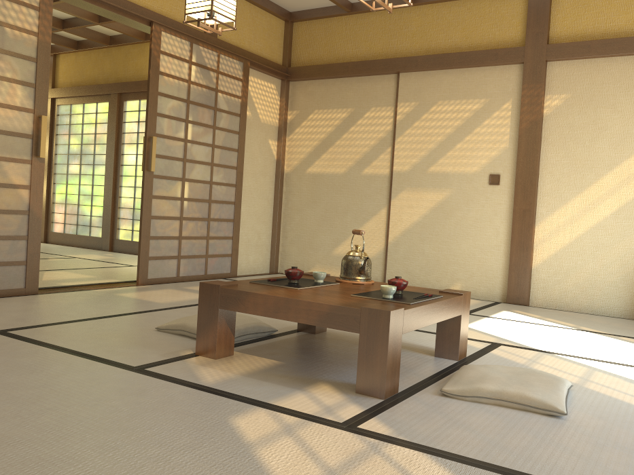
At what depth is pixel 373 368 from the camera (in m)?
2.38

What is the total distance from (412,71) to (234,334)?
13.4 feet

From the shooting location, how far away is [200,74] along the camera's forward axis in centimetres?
566

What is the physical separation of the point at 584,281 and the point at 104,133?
663cm

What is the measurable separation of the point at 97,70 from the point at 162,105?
13.4ft

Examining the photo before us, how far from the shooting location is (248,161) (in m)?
6.52

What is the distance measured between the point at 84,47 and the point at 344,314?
7.86 meters

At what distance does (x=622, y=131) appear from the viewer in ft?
16.8

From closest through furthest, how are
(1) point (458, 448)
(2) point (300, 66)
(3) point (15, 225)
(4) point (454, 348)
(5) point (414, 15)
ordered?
(1) point (458, 448) < (4) point (454, 348) < (3) point (15, 225) < (5) point (414, 15) < (2) point (300, 66)

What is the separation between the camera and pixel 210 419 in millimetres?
2026

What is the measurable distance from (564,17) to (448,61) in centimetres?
108

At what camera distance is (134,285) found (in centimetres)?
517

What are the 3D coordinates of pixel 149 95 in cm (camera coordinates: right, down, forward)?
(-143, -122, 515)

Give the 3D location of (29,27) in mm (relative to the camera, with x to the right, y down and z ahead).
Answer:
(-2009, -1470, 4210)

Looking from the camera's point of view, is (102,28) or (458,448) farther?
(102,28)

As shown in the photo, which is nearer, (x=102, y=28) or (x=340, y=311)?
(x=340, y=311)

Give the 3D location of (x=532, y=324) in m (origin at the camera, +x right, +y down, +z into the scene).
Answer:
(1.59, 0.64, 4.44)

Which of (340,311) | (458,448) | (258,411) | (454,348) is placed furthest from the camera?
(454,348)

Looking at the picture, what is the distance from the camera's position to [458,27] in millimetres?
5868

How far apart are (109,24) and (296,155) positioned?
3.04 meters

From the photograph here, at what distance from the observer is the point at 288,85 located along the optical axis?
6914 mm

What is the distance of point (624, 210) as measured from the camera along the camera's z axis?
5100 mm
